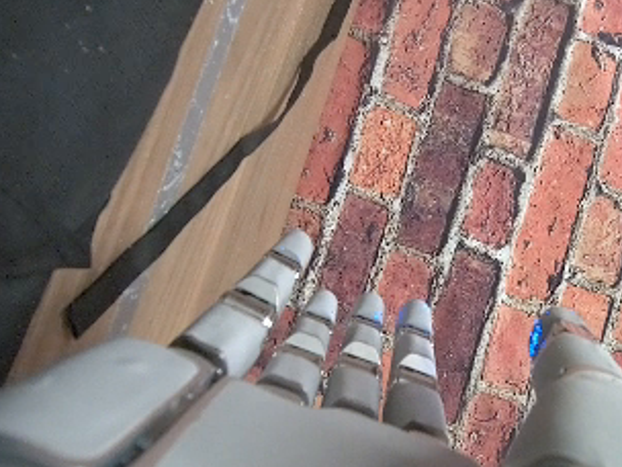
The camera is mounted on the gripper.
Pixel 490,1 is farther from the camera than pixel 101,119 by 376 millimetres.
